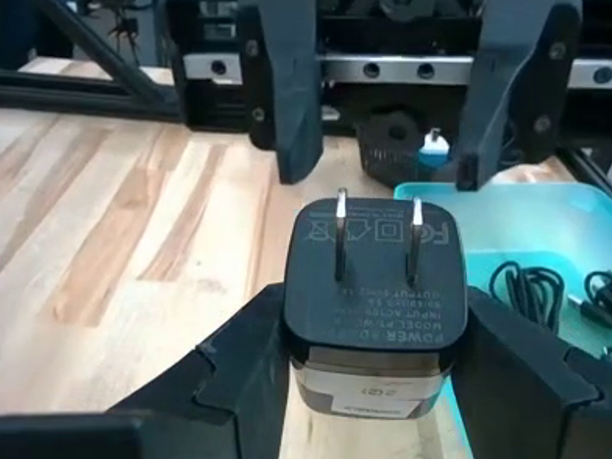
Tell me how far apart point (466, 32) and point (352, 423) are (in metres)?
0.219

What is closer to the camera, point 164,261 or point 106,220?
point 164,261

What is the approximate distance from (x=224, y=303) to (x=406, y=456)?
6.39 inches

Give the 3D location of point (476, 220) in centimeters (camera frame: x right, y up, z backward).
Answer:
(14.4, 0.7, -42.3)

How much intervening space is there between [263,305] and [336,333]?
0.018 meters

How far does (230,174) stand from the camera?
1.704 ft

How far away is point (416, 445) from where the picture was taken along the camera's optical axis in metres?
0.283

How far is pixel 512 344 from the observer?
0.249ft

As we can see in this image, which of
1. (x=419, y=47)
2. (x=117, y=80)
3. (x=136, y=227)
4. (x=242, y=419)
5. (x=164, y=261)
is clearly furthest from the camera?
(x=117, y=80)

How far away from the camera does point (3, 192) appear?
0.463 meters

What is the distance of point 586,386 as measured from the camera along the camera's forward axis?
6.3 centimetres

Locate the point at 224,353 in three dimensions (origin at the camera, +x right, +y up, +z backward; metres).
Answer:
(-0.012, -0.018, -0.075)

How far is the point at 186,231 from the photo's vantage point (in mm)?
435

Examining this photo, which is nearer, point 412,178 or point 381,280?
point 381,280

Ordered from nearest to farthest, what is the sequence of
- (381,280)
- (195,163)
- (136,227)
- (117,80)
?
(381,280)
(136,227)
(195,163)
(117,80)

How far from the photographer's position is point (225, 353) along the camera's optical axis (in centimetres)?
7.5

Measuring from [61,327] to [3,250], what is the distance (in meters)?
0.105

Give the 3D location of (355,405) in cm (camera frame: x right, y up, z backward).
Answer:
(1.0, -3.4, -9.9)

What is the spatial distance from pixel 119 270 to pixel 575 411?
0.373m

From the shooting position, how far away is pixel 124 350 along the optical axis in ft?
1.076

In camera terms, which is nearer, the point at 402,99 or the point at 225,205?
the point at 402,99

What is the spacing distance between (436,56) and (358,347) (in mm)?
124

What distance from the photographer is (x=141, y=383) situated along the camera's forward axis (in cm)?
30.8
